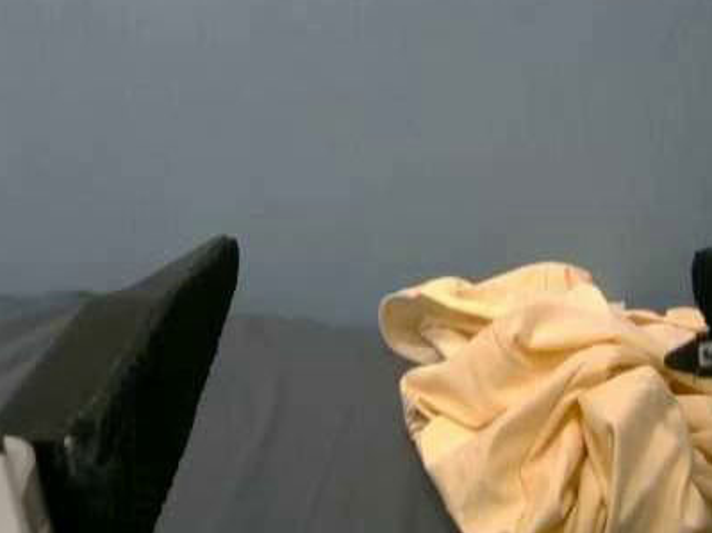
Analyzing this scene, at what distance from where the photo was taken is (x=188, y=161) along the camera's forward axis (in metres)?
0.776

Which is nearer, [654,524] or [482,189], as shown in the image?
[654,524]

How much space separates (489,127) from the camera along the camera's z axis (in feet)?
2.271

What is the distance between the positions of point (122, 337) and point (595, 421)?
13.70 inches

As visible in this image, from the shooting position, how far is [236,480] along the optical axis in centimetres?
48.5

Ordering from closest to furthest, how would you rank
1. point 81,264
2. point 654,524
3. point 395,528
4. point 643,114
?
point 654,524, point 395,528, point 643,114, point 81,264

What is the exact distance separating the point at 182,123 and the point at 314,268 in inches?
8.58

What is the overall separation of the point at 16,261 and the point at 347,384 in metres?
0.536

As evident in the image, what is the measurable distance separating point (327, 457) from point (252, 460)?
0.063 meters

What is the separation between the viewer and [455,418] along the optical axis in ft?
1.493

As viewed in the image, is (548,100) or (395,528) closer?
(395,528)

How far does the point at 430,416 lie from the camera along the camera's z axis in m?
0.466

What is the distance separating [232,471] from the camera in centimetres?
49.3

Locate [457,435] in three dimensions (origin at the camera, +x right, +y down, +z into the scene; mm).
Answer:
(80, 99, 444)

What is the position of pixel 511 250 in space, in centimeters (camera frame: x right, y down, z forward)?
(19.7, -1.5, 71.5)

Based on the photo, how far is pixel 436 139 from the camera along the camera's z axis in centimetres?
70.8

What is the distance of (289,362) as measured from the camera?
25.42 inches

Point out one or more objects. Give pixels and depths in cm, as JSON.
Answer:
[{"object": "garment", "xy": [564, 439], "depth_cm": 39.2}]
